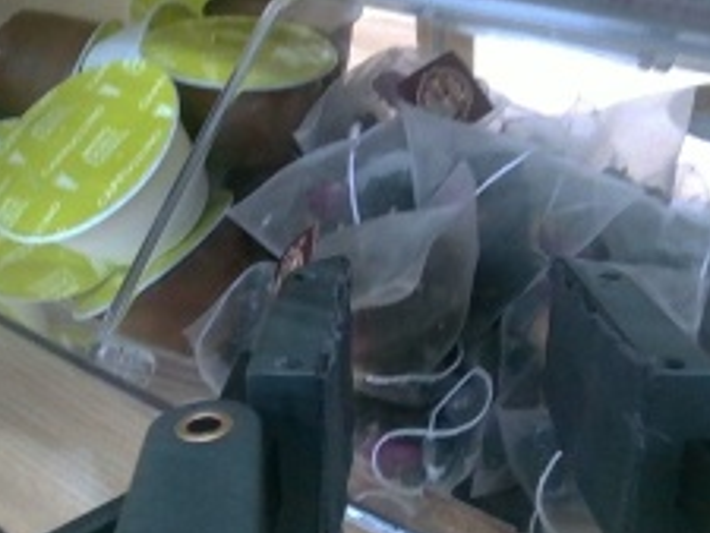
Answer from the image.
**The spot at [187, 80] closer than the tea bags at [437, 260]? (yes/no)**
no

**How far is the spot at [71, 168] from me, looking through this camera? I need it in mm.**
about 163 mm

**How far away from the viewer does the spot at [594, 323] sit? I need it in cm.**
about 8.2 cm

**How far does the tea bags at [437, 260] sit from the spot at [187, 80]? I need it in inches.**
about 3.1 in

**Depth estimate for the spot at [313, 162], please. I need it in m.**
about 0.172 m

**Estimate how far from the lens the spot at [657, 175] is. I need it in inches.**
about 6.4 in

